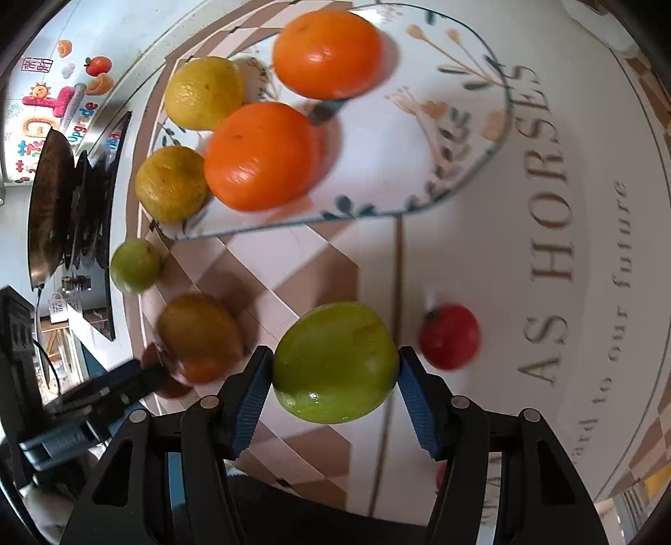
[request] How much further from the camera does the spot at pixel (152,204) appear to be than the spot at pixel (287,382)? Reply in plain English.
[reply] It's 4.4 cm farther away.
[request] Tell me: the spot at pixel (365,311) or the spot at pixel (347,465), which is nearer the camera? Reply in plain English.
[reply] The nearer one is the spot at pixel (365,311).
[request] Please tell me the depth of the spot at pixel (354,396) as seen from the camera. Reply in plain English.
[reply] Looks like 9.1 cm.
